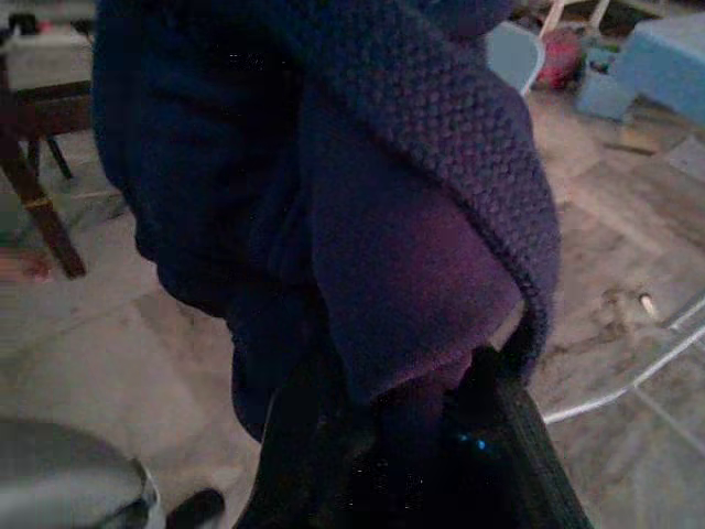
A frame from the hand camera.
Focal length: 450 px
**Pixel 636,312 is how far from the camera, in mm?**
around 1153 millimetres

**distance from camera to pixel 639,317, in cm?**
around 114.2 centimetres

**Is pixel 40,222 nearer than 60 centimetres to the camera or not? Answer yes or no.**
no

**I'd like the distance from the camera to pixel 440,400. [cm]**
around 6.4 centimetres

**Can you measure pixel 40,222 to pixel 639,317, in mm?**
around 1416 millimetres

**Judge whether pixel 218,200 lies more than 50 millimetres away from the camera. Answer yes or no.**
yes

